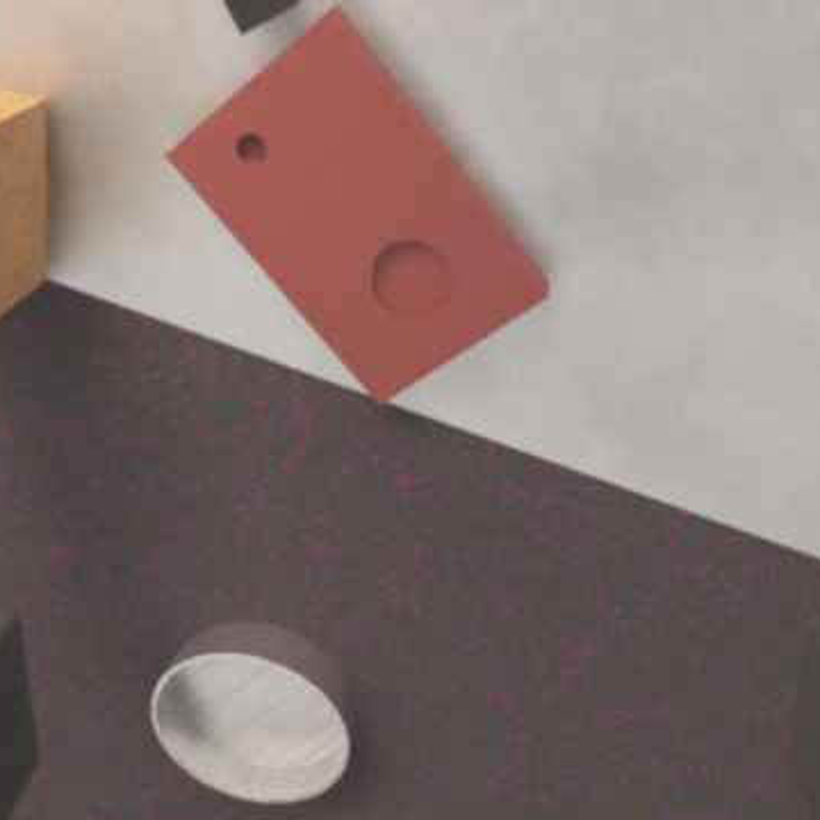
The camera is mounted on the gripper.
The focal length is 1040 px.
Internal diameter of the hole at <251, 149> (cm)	0.9
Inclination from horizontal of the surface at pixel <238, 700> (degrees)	0
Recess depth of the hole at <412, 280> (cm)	0.4
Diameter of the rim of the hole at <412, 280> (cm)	2.6
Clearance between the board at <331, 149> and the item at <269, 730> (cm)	11.8
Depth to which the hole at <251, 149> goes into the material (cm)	0.4
